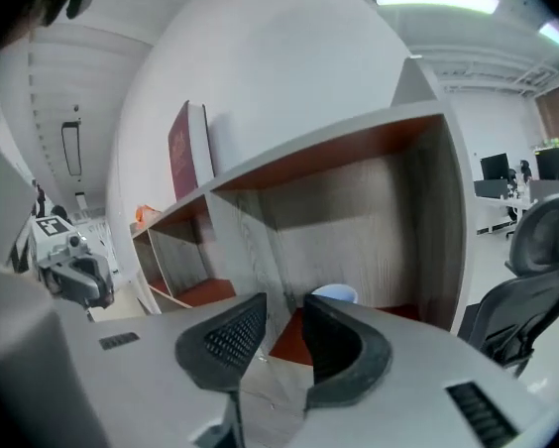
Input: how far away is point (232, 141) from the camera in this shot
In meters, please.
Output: 0.310 m
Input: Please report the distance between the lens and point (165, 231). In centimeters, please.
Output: 37.6 cm
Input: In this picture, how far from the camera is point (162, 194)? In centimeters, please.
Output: 51.9 cm
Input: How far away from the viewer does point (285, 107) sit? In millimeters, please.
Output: 240 mm
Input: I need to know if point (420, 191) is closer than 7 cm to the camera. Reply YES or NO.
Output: NO
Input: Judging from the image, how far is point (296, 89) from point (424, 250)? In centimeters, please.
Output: 34.1 cm
